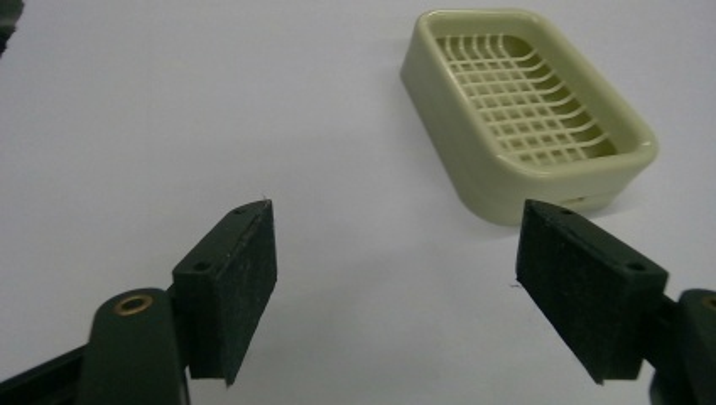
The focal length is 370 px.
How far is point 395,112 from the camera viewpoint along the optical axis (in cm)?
19.9

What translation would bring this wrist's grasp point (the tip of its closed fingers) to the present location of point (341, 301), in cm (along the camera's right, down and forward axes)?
(-1.6, 2.9, 2.4)

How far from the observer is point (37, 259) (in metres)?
0.132

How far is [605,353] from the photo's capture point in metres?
0.071

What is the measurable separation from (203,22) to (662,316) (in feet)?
0.832

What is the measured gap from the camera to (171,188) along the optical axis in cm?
15.5

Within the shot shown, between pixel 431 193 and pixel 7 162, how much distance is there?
18.2 cm

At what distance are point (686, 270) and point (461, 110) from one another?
4.89 inches

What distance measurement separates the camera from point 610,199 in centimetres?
17.1

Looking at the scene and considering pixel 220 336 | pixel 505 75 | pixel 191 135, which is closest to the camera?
pixel 220 336

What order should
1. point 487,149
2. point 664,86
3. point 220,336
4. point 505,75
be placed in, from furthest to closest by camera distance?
point 664,86
point 505,75
point 487,149
point 220,336

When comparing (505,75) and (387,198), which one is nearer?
(387,198)

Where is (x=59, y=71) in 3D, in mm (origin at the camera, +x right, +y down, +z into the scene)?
(-152, -67, 186)

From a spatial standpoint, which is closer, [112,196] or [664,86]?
[112,196]

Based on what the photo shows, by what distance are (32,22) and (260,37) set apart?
0.124m

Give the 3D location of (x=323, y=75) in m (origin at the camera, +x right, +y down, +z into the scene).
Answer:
(-0.020, -0.073, 0.208)

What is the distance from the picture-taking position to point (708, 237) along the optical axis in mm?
176

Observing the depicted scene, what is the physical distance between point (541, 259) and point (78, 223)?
163 mm

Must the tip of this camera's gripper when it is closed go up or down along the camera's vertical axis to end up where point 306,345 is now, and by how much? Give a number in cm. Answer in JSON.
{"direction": "down", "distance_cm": 4.2}

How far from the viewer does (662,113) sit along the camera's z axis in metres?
0.228

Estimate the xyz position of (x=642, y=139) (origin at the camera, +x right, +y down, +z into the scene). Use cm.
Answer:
(12.7, -2.8, 16.2)

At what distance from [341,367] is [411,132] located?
0.119 m

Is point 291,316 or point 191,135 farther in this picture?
point 191,135

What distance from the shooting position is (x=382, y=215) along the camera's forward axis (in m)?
0.161

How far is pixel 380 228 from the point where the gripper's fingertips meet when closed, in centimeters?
4.3

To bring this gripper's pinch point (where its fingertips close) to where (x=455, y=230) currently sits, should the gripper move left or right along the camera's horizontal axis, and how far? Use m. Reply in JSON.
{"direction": "right", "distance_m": 0.033}

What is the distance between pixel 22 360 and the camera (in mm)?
114
